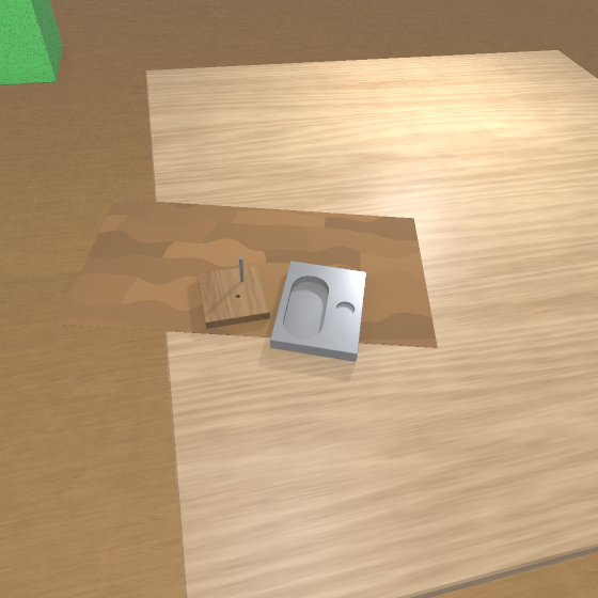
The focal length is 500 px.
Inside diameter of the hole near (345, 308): 2.0 cm
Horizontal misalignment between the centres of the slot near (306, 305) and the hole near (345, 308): 4.2 cm
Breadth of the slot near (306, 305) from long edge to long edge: 4.2 cm
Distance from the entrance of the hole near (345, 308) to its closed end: 0.3 cm
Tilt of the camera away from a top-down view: 42°
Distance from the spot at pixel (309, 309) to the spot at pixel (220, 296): 9.8 cm
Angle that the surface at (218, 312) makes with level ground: 0°
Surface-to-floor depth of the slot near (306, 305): 1.0 cm
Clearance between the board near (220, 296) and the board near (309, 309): 0.8 cm
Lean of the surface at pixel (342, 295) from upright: 90°
